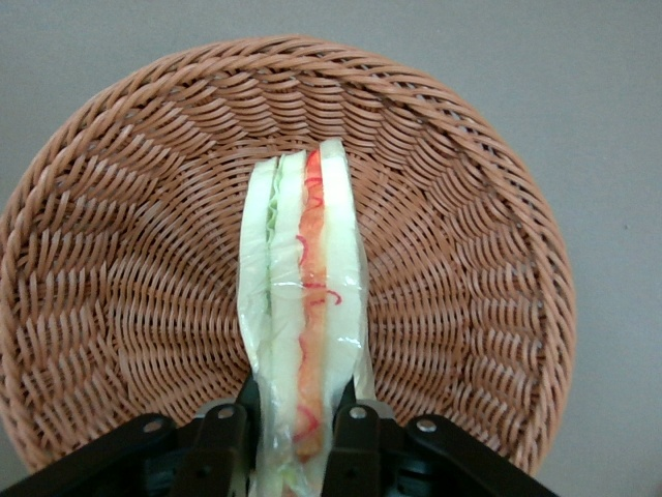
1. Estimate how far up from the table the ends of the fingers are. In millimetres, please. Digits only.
91
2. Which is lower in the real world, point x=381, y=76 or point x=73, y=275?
point x=73, y=275
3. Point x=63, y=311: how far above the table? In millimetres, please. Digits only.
32
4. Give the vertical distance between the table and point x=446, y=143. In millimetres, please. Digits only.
53
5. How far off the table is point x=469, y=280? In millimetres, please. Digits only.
17
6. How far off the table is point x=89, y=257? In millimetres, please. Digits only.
23
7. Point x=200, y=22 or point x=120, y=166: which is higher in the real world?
point x=120, y=166
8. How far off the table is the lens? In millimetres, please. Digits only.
247
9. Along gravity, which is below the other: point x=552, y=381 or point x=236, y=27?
point x=236, y=27
